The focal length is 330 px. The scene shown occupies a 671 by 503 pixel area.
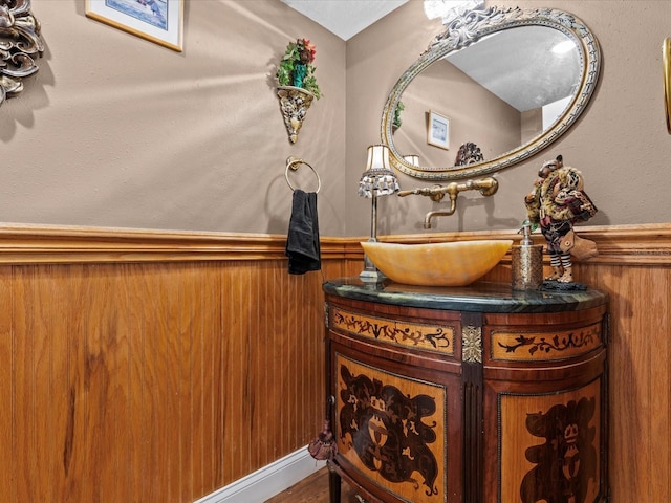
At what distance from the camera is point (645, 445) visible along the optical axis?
0.98 m

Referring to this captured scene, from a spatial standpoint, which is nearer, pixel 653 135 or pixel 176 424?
pixel 653 135

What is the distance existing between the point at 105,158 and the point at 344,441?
4.13ft

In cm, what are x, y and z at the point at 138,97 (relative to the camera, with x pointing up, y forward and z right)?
(54, 115, -69)

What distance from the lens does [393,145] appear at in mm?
1642

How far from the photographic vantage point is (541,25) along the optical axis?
1198mm

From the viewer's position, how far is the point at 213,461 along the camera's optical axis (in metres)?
1.31

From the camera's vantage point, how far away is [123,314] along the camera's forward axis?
1.10 meters

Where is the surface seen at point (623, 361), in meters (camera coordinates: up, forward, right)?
(-0.34, 1.02, 0.90)

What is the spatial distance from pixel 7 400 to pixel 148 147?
2.86ft

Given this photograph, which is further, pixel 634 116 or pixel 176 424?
pixel 176 424

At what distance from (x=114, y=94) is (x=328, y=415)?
1.35 meters

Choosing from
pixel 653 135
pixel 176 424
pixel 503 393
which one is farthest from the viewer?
pixel 176 424

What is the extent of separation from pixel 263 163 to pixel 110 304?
82 centimetres

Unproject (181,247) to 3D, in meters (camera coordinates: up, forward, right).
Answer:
(0.01, 1.22, -0.58)

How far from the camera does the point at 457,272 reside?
102 centimetres

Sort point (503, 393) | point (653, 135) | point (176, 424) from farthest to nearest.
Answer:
point (176, 424)
point (653, 135)
point (503, 393)

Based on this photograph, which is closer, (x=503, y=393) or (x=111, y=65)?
(x=503, y=393)

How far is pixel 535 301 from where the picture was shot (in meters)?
0.78

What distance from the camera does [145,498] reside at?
1.14 metres

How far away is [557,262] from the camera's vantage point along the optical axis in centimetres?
101

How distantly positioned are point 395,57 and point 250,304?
4.63 feet

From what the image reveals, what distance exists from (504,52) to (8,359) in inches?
77.9
